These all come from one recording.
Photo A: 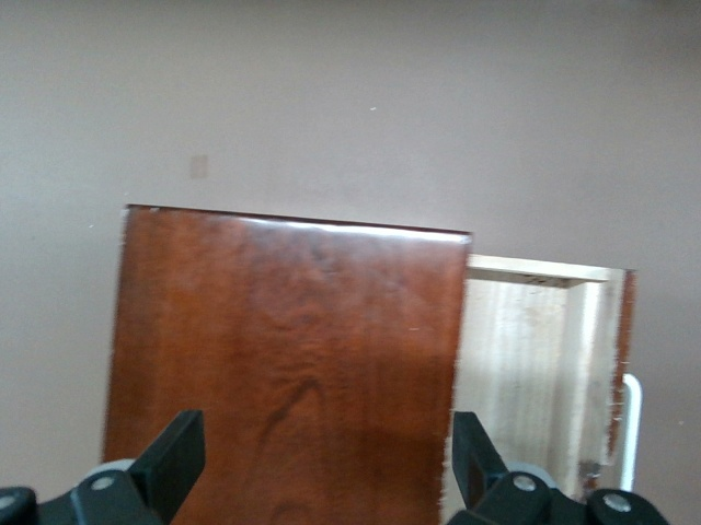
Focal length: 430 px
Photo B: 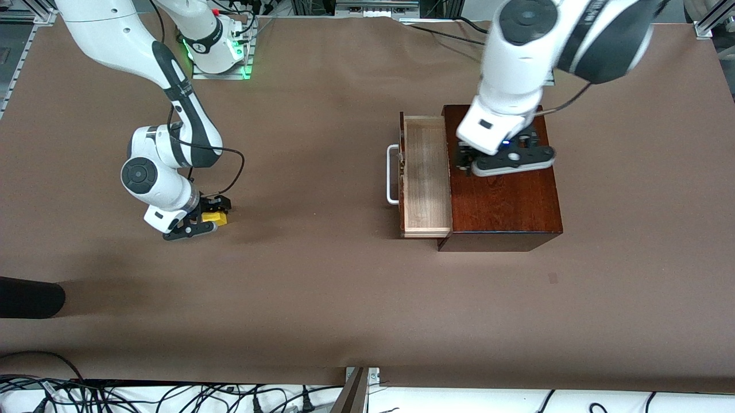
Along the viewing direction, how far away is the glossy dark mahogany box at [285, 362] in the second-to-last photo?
305mm
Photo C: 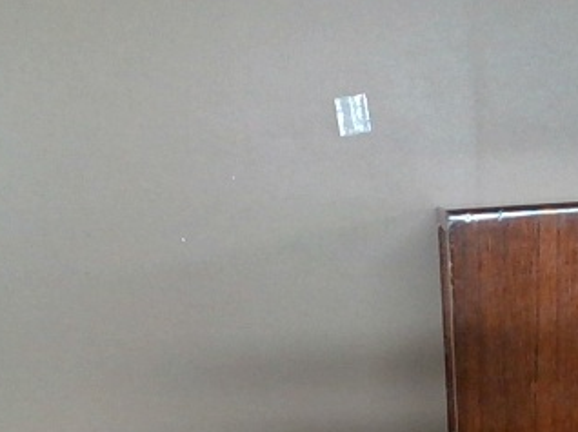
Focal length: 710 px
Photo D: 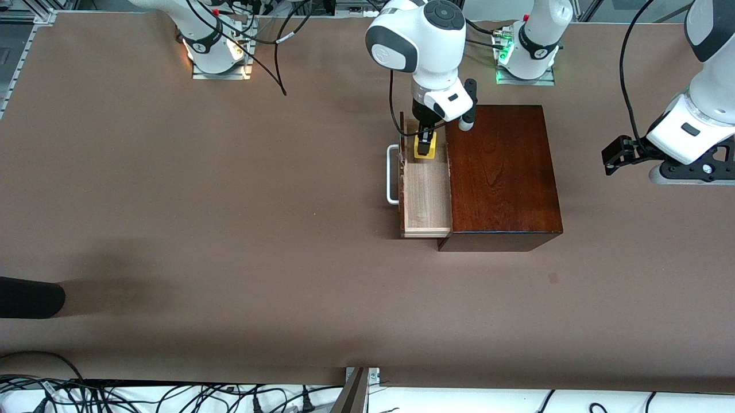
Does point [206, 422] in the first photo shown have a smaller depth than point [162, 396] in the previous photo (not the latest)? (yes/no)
yes
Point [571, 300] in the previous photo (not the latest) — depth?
320mm
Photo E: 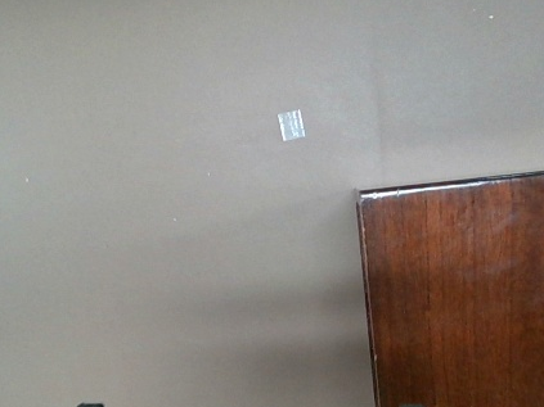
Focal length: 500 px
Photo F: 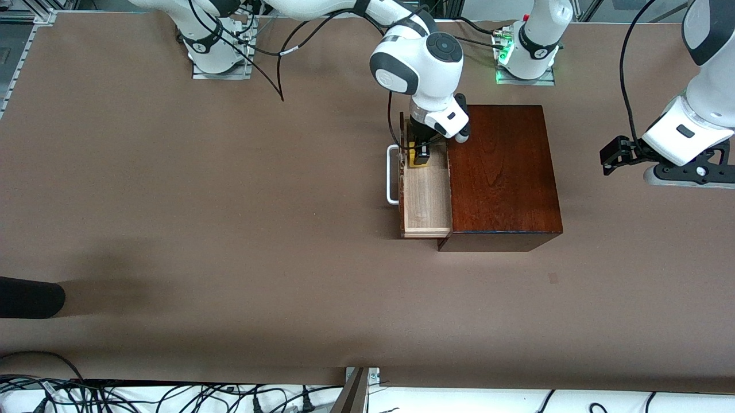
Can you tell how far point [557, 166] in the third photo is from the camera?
517mm
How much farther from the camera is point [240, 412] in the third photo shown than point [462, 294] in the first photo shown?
269mm
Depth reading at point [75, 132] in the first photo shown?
555mm
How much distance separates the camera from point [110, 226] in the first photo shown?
548mm
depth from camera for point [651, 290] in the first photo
465mm
